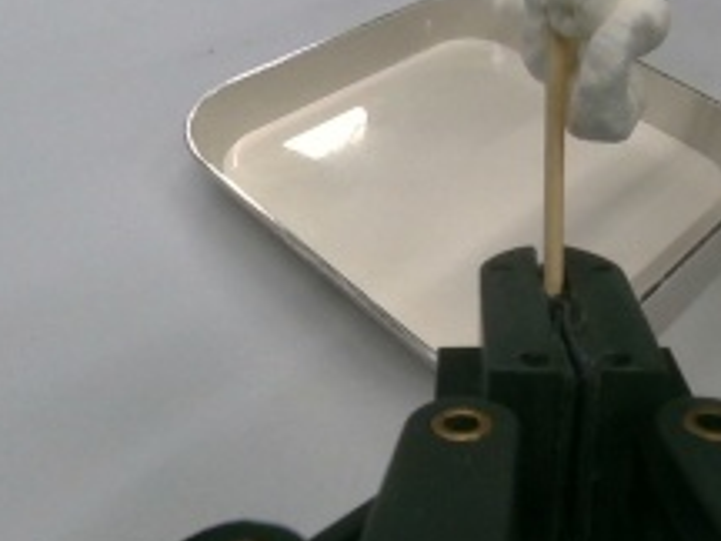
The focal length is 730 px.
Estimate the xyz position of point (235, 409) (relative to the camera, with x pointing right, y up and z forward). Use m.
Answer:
(-0.030, -0.034, 0.185)

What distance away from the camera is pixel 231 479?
172 mm

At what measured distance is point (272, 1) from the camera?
325 millimetres

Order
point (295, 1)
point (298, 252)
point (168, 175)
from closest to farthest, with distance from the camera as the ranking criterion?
point (298, 252), point (168, 175), point (295, 1)

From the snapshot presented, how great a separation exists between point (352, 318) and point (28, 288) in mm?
89

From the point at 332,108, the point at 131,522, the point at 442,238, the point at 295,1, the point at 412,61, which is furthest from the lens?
the point at 295,1

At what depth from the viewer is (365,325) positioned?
20.1 cm

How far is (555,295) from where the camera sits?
95mm

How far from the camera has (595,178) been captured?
0.237 metres

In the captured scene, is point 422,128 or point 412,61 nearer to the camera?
point 422,128

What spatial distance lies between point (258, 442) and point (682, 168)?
168mm

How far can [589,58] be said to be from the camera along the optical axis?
0.089 metres

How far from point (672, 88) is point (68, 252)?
0.674ft

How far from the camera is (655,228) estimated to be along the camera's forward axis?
0.724 feet

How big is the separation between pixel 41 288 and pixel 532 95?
177 millimetres

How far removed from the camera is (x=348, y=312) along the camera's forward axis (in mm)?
204

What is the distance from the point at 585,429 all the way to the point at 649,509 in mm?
11

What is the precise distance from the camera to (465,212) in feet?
0.746

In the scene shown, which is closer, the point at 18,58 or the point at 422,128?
the point at 422,128

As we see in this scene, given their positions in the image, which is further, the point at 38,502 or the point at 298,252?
the point at 298,252

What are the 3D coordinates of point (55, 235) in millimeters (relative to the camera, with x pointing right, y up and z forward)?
(-88, 10, 228)

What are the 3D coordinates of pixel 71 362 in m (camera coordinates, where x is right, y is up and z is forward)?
(-0.072, -0.023, 0.196)
